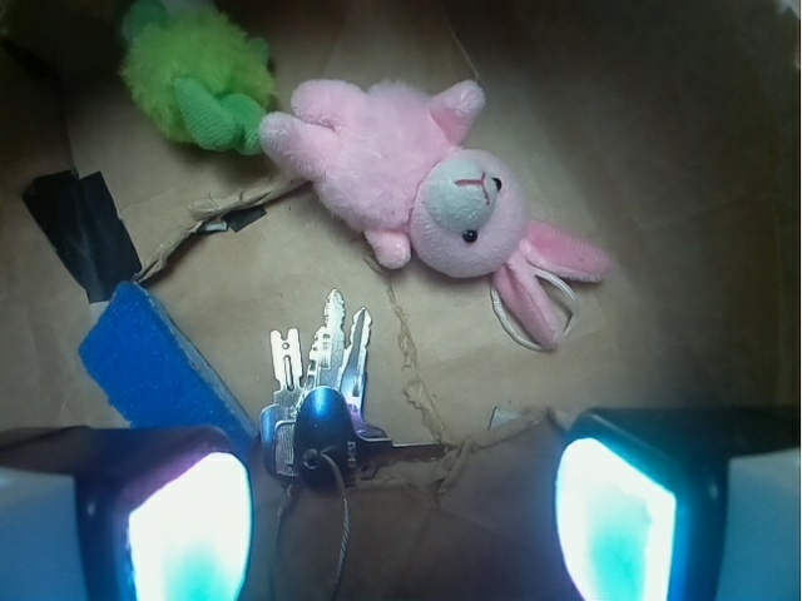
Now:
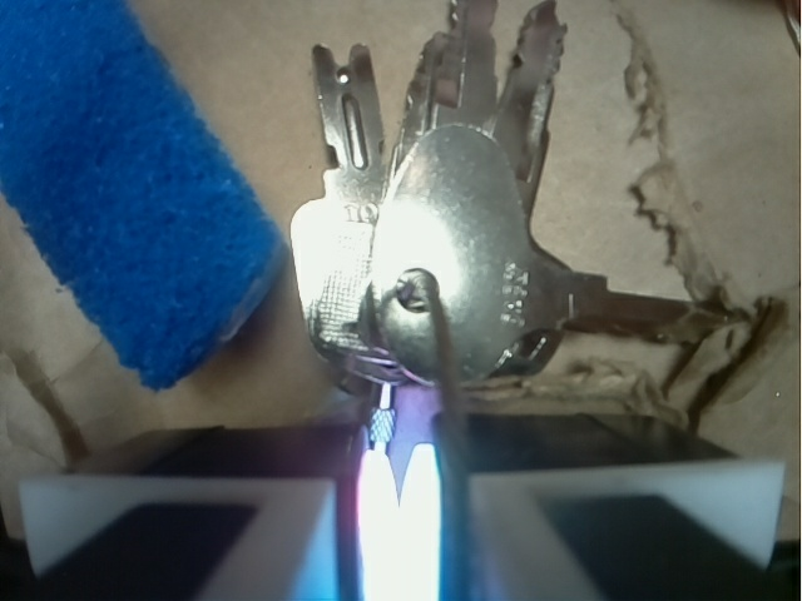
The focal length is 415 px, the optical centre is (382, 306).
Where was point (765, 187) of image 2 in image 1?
[466, 384]
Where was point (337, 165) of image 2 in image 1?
[280, 388]
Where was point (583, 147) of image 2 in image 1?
[381, 373]
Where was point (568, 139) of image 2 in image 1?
[374, 370]
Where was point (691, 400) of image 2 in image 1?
[436, 484]
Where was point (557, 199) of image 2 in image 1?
[371, 397]
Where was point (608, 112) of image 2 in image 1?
[392, 356]
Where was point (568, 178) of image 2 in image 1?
[375, 387]
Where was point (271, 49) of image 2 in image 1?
[242, 332]
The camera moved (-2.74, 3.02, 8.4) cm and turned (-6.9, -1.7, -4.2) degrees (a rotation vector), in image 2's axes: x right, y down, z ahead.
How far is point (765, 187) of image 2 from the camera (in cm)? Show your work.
In image 1: (466, 384)
Lens distortion: too large to triangulate
Depth ≈ 5.8 cm
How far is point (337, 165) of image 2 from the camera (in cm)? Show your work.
In image 1: (280, 388)
Lens distortion: small
With the camera's turn undone = (280, 388) rotated by (6.9, 1.7, 4.2) degrees = (291, 330)
Parallax in y = 330 - 165 = 165 px
Pixels from centre = 330 - 306 = 24 px
Depth = (focal length · move down - pixels from centre · move ahead) / parallax = (415 · 3.02 - 24 · 8.4) / 165 = (1253.3 - 201.6) / 165 = 1051.7 / 165 = 6.4 cm
